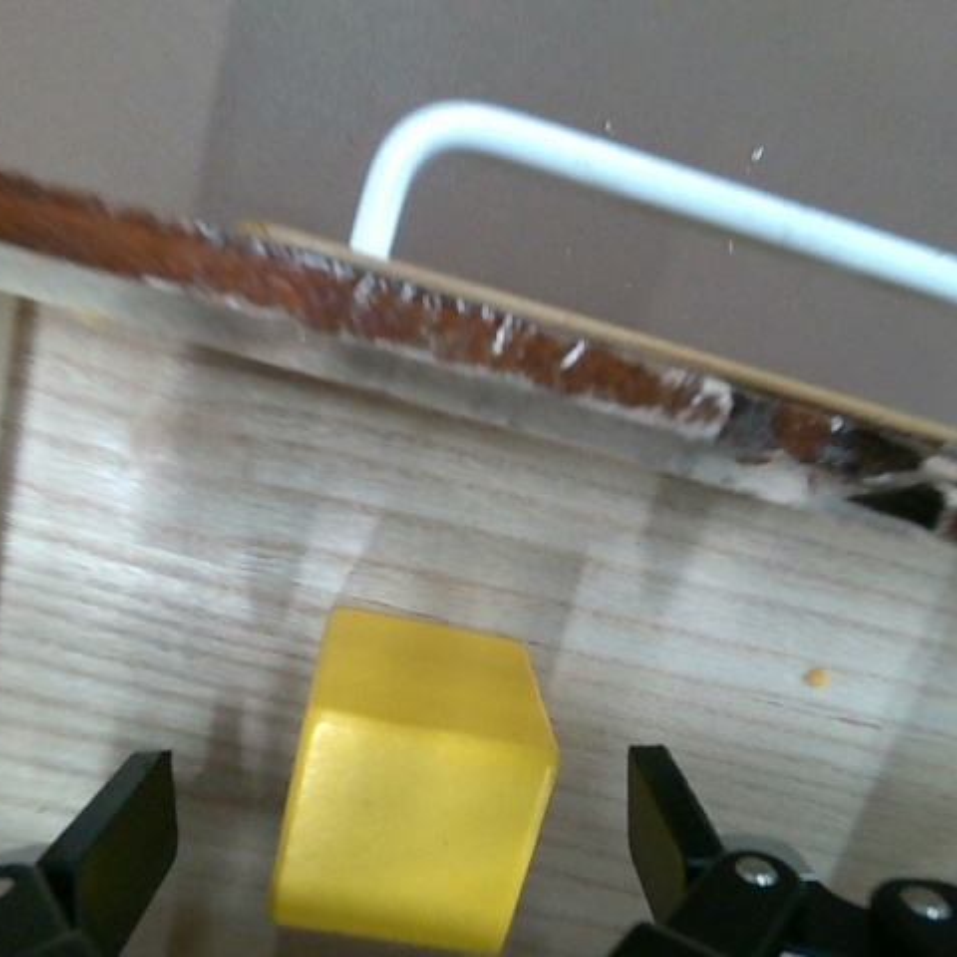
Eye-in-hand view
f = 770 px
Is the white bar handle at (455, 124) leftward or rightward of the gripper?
Right.
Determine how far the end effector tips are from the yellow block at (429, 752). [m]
0.024 m.
